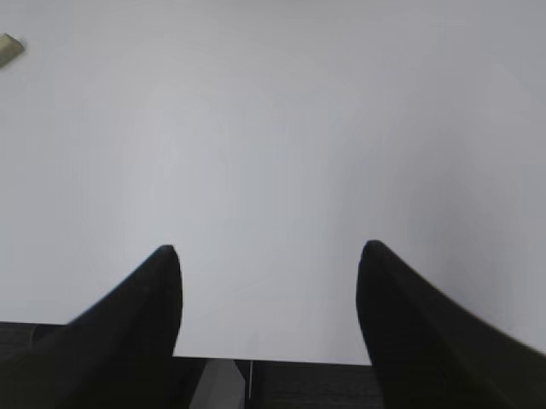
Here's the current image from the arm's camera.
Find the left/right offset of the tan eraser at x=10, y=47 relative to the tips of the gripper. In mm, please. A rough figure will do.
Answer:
Left 232 mm.
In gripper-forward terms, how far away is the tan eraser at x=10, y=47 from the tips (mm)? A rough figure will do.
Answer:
About 312 mm.
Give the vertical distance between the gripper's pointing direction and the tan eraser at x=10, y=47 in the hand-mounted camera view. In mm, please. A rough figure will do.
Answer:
Up 32 mm.
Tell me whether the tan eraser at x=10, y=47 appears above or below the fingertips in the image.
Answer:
Above.
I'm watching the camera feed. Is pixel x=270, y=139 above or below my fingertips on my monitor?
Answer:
Above.
